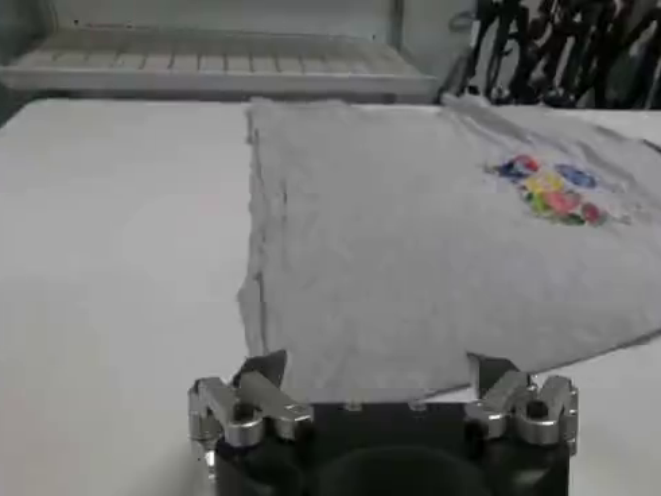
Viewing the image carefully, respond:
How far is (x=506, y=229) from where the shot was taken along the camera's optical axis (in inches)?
15.99

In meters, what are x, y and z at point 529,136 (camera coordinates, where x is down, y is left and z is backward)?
(-0.155, -0.278, -0.606)

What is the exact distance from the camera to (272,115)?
0.60 metres

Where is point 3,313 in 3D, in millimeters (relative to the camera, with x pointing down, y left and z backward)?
(41, 206, -287)

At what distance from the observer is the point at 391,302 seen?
316mm

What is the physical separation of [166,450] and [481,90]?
1241 millimetres

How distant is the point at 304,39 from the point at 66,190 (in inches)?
40.03

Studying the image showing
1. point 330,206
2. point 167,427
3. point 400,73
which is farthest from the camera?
point 400,73

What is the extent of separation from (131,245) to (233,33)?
1077mm

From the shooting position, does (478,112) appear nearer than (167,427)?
No

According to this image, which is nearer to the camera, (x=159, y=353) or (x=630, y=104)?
(x=159, y=353)

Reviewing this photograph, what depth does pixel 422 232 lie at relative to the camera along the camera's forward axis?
39.1 cm

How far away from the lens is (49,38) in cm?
108.5

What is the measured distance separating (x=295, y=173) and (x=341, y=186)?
52 millimetres

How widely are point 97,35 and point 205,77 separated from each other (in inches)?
15.32

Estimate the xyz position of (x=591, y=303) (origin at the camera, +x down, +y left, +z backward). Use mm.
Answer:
(43, -200, -329)

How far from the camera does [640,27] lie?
1309mm

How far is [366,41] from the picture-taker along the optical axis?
4.252 ft

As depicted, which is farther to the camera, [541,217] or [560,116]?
[560,116]

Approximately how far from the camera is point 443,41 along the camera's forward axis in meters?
1.36

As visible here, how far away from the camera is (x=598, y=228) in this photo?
0.42 m

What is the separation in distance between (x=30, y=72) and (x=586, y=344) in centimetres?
104.6

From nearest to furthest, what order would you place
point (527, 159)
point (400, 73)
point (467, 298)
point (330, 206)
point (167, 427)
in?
point (167, 427)
point (467, 298)
point (330, 206)
point (527, 159)
point (400, 73)
